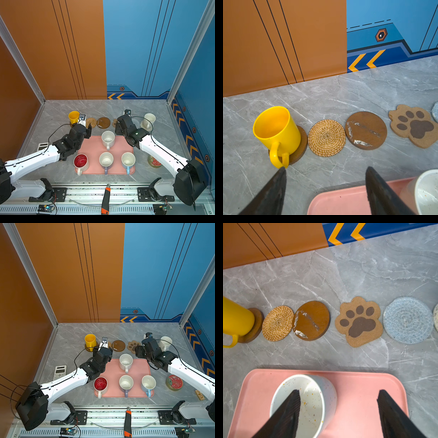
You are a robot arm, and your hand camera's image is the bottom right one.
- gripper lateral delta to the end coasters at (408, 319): right 0.157 m
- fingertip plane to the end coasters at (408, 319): 0.189 m
